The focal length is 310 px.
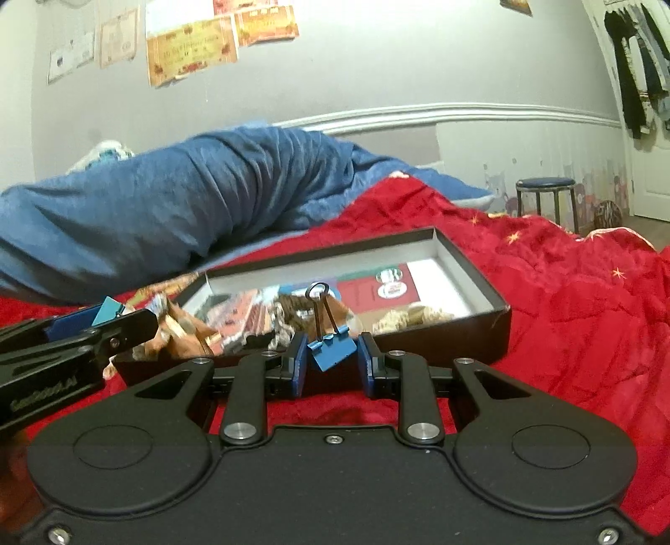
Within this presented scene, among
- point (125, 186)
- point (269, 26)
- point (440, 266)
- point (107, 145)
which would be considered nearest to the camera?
point (440, 266)

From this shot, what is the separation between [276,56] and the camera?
1065 mm

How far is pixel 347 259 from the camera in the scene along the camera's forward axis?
1.297 ft

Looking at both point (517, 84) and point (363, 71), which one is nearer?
point (363, 71)

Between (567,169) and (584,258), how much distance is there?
1.844 meters

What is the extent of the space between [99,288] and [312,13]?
52.06 inches

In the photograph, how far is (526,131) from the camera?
54.76 inches

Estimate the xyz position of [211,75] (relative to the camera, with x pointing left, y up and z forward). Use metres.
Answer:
(0.492, 0.760, 1.024)

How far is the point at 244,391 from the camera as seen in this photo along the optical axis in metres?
0.071

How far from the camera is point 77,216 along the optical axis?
0.458 m

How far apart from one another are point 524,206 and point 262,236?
1346mm

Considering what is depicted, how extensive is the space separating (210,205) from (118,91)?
92.7cm

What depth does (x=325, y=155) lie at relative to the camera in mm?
816

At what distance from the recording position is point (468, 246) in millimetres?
403

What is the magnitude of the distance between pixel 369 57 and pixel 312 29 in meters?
0.280

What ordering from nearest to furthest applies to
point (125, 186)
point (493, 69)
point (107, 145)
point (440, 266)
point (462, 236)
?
point (440, 266), point (462, 236), point (125, 186), point (107, 145), point (493, 69)

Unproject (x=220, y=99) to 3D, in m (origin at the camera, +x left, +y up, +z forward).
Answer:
(0.446, 0.649, 1.061)

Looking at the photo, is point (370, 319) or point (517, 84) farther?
point (517, 84)

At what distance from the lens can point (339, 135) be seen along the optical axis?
1190mm

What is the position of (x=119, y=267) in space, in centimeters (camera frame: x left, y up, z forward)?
(42.8, -0.7, 52.0)

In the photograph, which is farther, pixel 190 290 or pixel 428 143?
pixel 428 143

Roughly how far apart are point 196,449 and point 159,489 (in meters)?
0.012

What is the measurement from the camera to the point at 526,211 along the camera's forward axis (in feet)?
4.604
